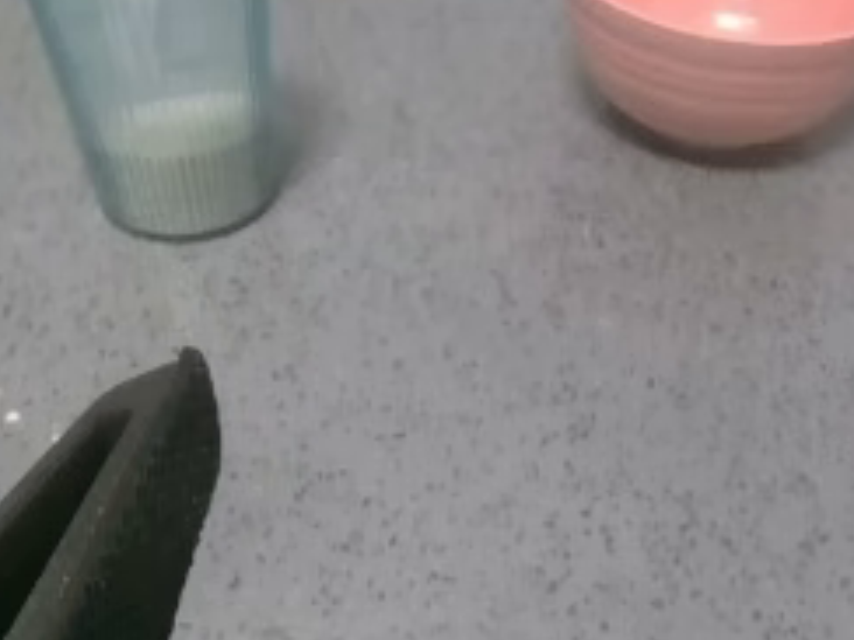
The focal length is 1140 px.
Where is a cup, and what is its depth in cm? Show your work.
Pixel: (145, 54)
Edge pixels: (52, 72), (270, 41)
Size in pixels = √((270 − 52)² + (72 − 41)²) = 220 px
Actual size ≈ 7.5 cm
Depth = focal length × actual size ÷ size in pixels = 1140 × 7.5 ÷ 220 = 38.9 cm
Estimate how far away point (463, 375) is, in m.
0.40
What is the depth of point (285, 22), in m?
0.56
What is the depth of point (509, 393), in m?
0.39
